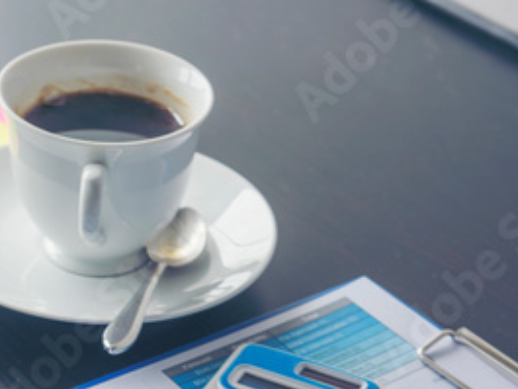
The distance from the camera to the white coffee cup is 0.57 meters.
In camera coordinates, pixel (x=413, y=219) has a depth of 0.67 meters.
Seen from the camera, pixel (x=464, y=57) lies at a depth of 0.80 meters.
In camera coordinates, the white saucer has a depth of 0.60 meters.
